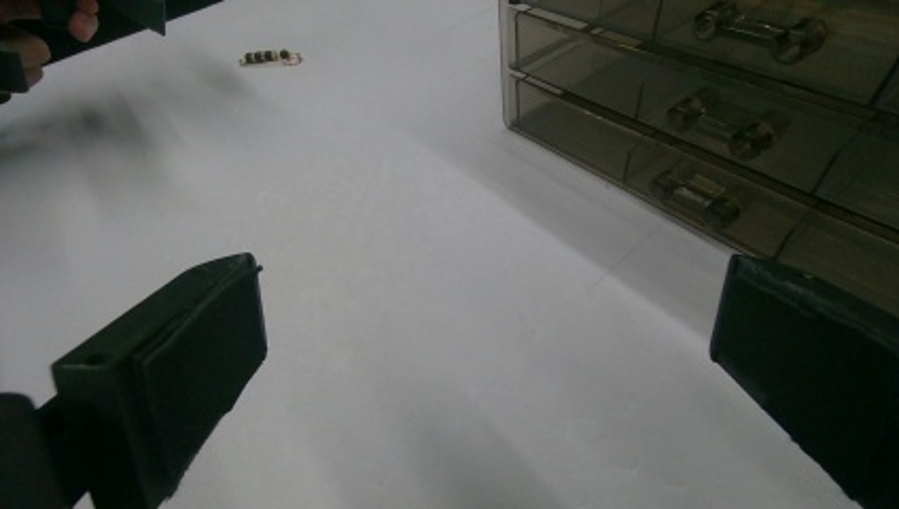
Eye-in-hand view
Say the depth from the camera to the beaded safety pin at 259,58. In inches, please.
14.6 in.
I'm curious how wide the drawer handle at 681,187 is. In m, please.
0.013 m.
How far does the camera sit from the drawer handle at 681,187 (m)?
0.192 m.
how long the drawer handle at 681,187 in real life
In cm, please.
3.4 cm.
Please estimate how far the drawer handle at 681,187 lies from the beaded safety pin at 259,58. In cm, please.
33.4 cm.
